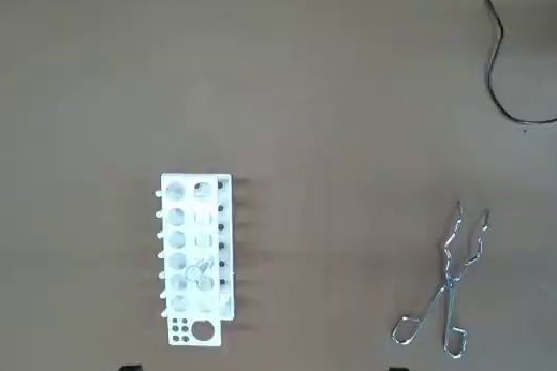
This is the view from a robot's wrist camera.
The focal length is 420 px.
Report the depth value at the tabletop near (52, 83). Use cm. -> The tabletop near (52, 83) sits about 58.7cm away.
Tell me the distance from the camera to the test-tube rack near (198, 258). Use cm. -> About 52.8cm from the camera.
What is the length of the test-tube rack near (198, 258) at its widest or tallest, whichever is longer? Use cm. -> Around 22.5cm, longest side.
